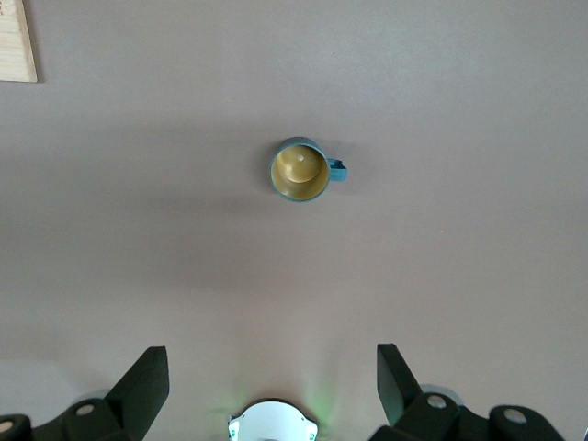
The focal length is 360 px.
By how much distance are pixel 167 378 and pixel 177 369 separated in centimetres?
63.7

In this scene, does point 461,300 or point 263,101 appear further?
point 461,300

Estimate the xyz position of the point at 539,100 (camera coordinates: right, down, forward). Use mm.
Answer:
(369, -184, 533)

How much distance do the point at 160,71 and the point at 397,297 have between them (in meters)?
0.547

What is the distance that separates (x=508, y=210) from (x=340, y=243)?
28.8cm

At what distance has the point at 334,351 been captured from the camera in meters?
0.699

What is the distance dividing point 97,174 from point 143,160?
3.27 inches

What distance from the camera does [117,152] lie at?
0.567m

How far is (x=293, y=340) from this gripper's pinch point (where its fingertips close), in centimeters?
55.5

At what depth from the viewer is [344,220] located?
604 millimetres

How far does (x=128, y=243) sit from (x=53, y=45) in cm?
32.1

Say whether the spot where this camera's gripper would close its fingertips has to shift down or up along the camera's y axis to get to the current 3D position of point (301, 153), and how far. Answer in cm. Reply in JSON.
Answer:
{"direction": "up", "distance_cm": 16.6}

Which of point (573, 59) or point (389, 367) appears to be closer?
point (389, 367)

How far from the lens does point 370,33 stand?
1.655ft

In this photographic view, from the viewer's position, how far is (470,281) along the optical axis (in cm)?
64.2

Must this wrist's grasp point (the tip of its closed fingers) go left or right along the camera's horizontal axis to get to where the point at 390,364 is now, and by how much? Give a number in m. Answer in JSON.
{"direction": "right", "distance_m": 0.045}

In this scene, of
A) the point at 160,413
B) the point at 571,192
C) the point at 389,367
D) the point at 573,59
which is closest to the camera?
the point at 389,367

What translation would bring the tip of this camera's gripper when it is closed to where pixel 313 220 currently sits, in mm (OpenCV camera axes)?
(41, -61, 441)

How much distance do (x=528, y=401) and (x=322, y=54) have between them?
79.6 centimetres

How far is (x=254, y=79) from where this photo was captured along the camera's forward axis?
0.527 m

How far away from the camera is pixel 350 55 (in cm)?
51.5

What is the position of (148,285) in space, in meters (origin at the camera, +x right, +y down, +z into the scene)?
(-0.272, 0.117, 0.652)

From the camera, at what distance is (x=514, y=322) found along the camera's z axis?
0.670m

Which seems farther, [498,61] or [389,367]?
[498,61]

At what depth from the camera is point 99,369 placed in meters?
0.723

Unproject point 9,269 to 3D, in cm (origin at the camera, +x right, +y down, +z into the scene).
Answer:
(-52.5, 8.7, 64.4)

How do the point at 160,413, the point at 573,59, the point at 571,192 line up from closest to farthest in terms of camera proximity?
the point at 573,59
the point at 571,192
the point at 160,413
